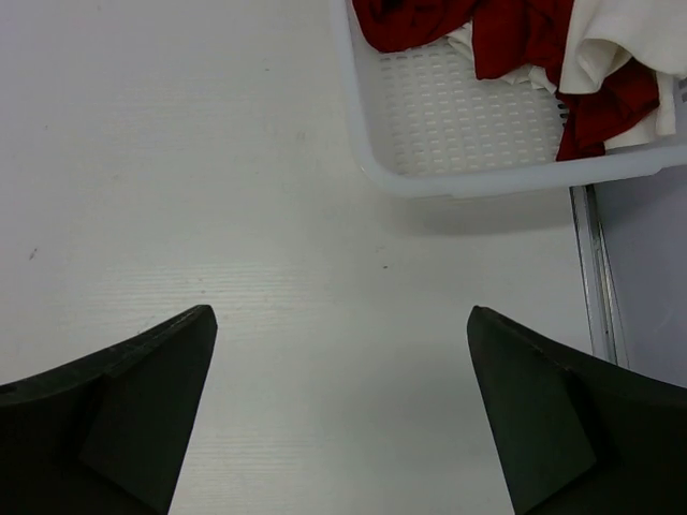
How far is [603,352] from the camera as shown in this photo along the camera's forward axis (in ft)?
1.194

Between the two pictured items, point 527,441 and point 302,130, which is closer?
point 527,441

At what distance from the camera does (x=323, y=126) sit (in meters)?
0.392

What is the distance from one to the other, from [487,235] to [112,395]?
0.344 m

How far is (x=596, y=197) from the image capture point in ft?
1.289

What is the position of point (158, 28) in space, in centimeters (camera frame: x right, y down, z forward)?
(-17.7, -22.2, 40.9)

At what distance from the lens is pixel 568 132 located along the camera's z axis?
358mm

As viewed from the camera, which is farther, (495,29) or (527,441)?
(495,29)

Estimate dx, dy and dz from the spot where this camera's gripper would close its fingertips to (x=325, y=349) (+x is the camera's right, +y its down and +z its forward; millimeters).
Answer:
(-12, 58, 207)

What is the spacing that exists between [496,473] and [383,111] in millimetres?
327

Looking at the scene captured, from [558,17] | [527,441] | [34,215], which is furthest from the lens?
[34,215]

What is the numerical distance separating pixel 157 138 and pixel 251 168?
93 mm

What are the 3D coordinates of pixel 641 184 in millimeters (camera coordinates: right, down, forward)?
(253, -60, 350)

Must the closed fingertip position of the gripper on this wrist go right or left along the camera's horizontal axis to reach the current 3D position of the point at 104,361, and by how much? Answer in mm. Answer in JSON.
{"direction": "left", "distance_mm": 52}

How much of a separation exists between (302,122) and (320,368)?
22.2 cm

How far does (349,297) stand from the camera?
0.364 meters

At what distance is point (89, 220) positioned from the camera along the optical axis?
373mm

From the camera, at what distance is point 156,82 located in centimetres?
39.8

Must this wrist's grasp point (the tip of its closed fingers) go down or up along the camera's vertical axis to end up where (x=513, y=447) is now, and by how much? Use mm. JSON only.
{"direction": "down", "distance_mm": 29}

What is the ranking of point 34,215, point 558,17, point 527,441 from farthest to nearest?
point 34,215 > point 558,17 > point 527,441

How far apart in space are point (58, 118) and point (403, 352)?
0.381 metres

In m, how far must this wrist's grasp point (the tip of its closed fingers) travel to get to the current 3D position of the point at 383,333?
0.218

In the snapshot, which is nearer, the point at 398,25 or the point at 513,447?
the point at 513,447

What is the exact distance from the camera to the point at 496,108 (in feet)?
1.271

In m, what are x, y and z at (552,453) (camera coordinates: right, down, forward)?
(0.045, 0.042, 0.089)

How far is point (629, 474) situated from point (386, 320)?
297 mm

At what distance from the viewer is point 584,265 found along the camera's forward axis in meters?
0.377
